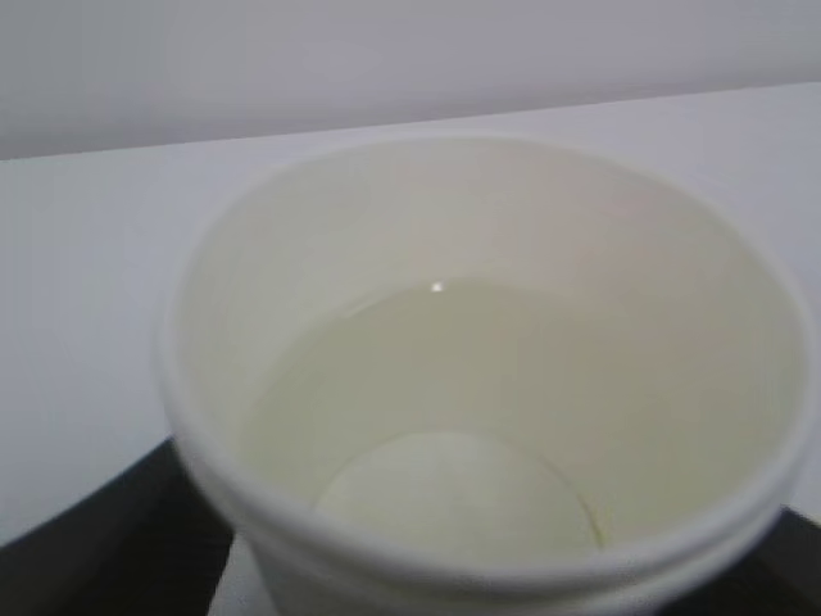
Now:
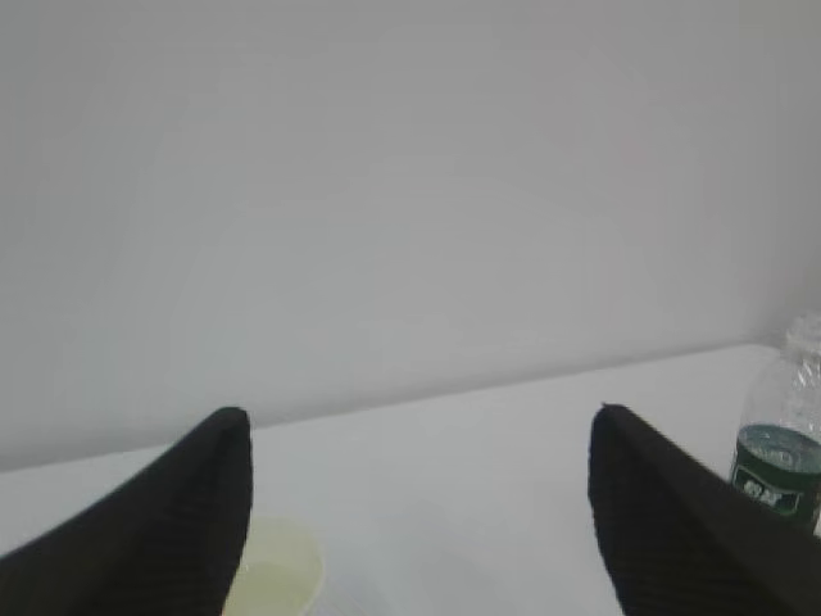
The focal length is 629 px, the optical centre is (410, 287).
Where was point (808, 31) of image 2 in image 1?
out of view
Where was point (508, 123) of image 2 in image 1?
out of view
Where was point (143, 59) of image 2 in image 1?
out of view
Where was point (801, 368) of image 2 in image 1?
out of view
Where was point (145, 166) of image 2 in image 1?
out of view
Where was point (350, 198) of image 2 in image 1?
out of view
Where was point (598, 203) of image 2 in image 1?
out of view
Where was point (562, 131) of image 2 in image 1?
out of view
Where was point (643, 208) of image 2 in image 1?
out of view
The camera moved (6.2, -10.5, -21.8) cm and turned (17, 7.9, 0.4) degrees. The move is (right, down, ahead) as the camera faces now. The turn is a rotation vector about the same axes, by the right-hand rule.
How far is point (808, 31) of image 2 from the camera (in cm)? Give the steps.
In image 1: out of view, so can't triangulate
Depth by eye ≈ 58.6 cm
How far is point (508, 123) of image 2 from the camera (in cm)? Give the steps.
In image 1: out of view, so can't triangulate
Depth by eye ≈ 49.7 cm
